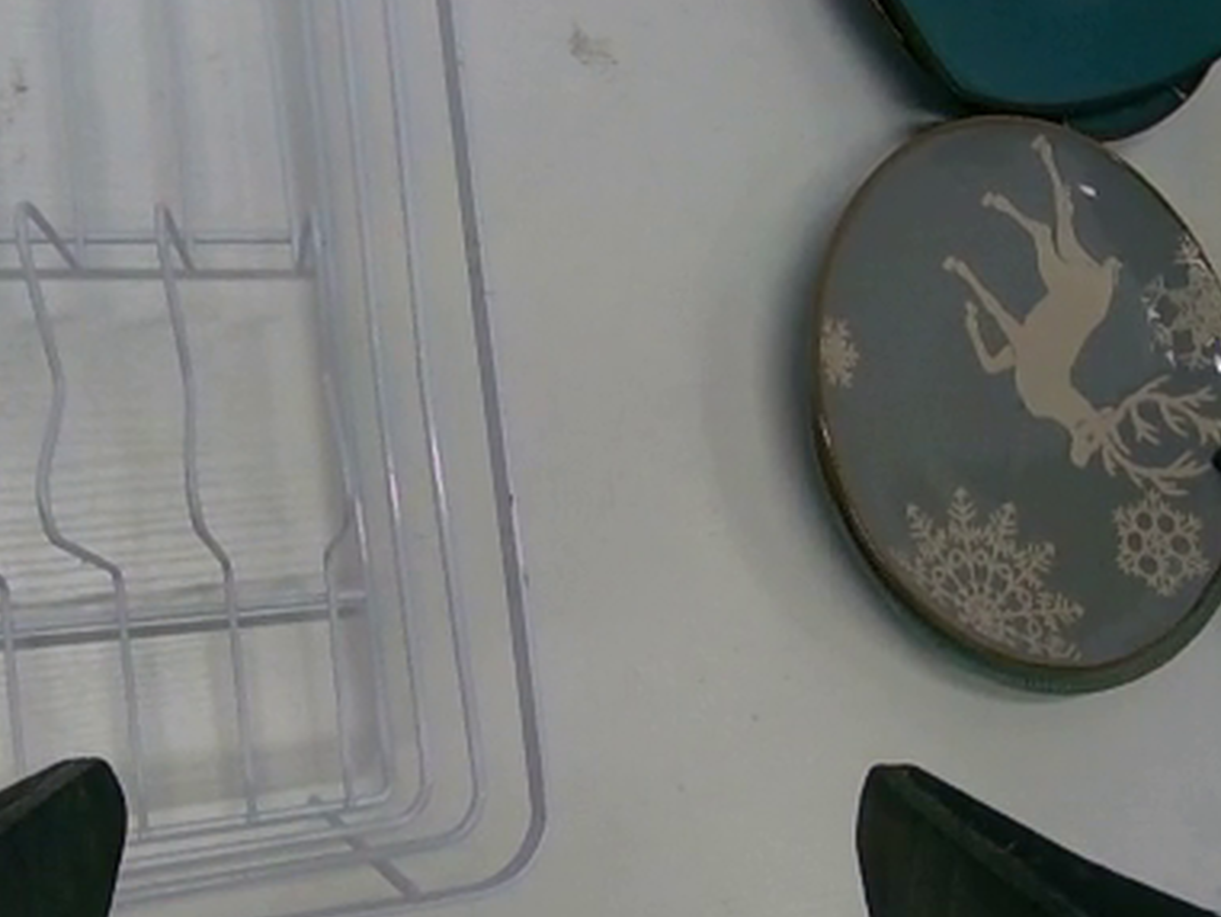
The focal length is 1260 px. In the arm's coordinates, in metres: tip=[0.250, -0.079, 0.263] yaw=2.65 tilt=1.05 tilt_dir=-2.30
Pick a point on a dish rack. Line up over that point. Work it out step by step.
Dish rack: at (4, 495)
Spot straight below the gripper: (208, 785)
Offset right in the picture ≈ -0.062 m
Offset up in the picture ≈ 0.084 m
Picture right, in the arm's axes = (cos(yaw), sin(yaw)) = (cos(2.65), sin(2.65)) = (-0.882, 0.472)
Picture up, in the arm's axes = (-sin(yaw), cos(yaw)) = (-0.472, -0.882)
Move = offset right × picture right + offset up × picture up = -0.062 × (-0.882, 0.472) + 0.084 × (-0.472, -0.882) = (0.015, -0.103) m
New position = tip + move = (0.250, -0.079) + (0.015, -0.103) = (0.265, -0.182) m
Distance to move = √(0.015² + (-0.103)²) = 0.104 m
Lined up before moving (within 0.02 m)? 0.104 ≥ 0.02, so no
